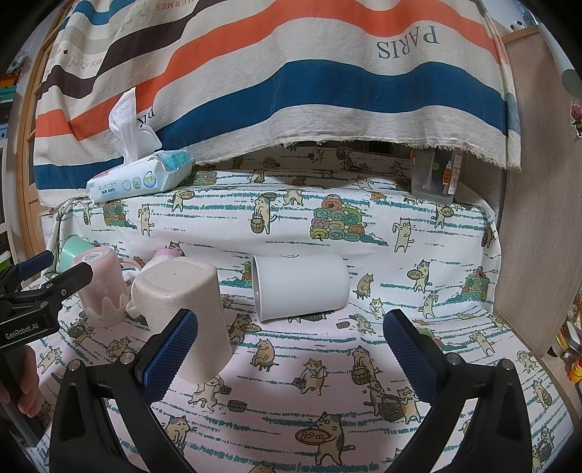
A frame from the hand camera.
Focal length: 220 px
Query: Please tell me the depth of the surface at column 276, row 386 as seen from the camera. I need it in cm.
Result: 17.8 cm.
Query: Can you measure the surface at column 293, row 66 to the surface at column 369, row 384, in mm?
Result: 360 mm.
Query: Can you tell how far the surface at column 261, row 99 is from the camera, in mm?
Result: 277 mm.
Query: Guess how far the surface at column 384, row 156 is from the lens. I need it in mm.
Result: 407 mm.
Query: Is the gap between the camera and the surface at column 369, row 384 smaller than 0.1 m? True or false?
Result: False.
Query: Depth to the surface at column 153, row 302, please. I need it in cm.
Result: 14.3 cm.
